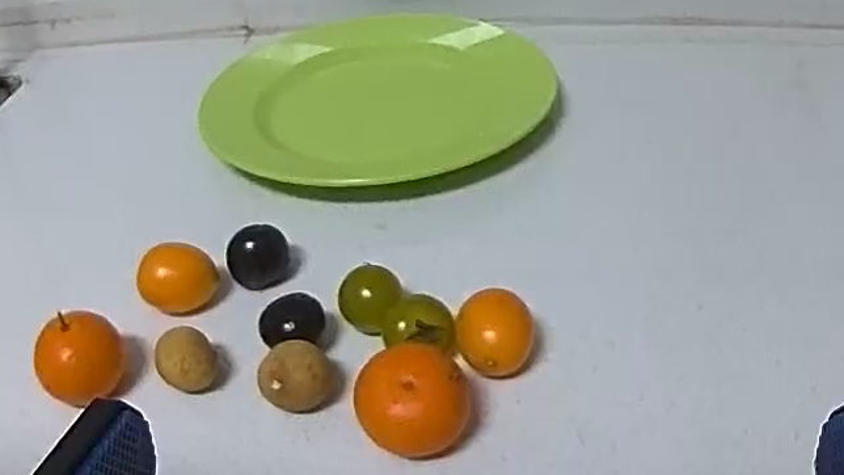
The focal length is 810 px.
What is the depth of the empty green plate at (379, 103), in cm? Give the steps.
Physical size ≈ 21.6 cm
Opposite edges: (196, 121), (559, 88)
Size in pixels = sqrt((559 - 196)^2 + (121 - 88)^2) = 364 px
Distance from the camera = focal length * physical size / size in pixels = 810 * 21.6 / 364 = 48.1 cm
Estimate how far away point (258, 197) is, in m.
0.421
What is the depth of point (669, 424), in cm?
28.4
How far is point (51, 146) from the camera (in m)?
0.479
